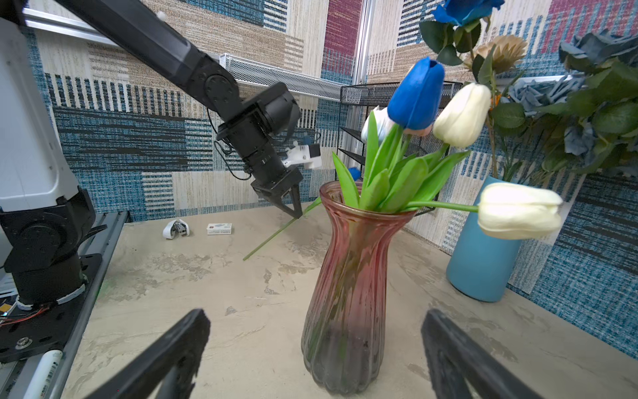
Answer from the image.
(1) Which way in the image should the pink vase at pixel column 344, row 329 be dragged so it ends up nearer the blue vase at pixel column 483, row 256, left or right?
Solution: Right.
(2) After turning the image 90 degrees clockwise, is the pink vase at pixel column 344, row 329 below or above the white tulip at pixel column 459, row 122?
Solution: Above.
(3) Should a hand pushing the blue vase at pixel column 483, row 256 toward the gripper rest on its left side, camera's view?
Solution: No.
(4) From the camera's perspective, should a hand pushing the white tulip at pixel column 459, row 122 sideways toward the gripper start on its left or right side?
Solution: Right.
